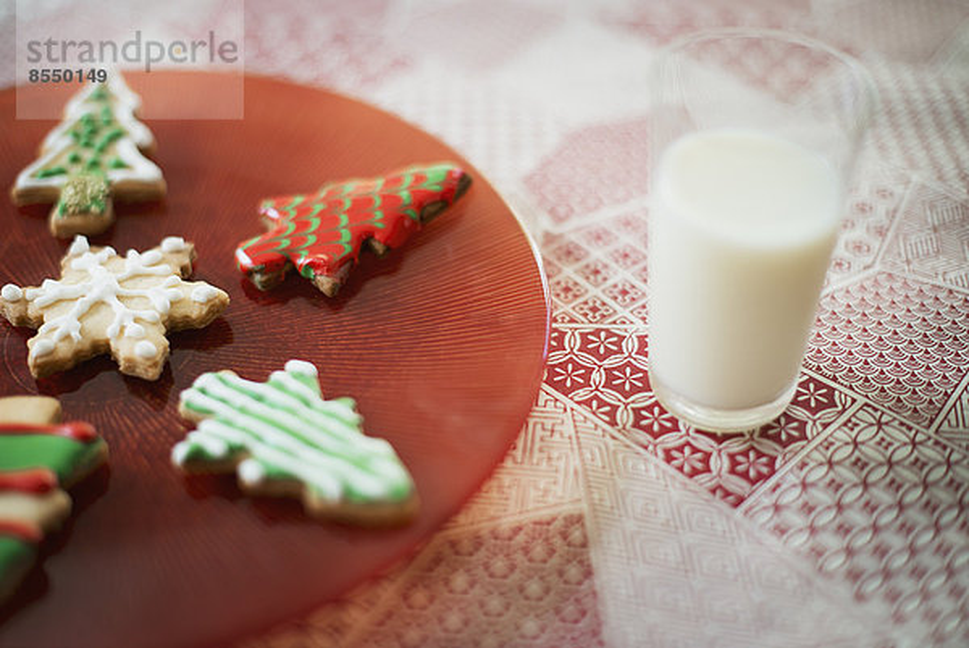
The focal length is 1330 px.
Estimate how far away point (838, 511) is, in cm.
39.2
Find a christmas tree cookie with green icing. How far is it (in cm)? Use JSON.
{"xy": [294, 445], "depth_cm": 37.1}
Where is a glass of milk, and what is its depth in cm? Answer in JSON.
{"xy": [745, 214], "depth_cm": 37.4}
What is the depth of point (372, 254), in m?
0.450
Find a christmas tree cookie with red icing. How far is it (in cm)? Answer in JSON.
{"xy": [346, 223], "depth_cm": 44.6}
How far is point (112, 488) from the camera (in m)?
0.374
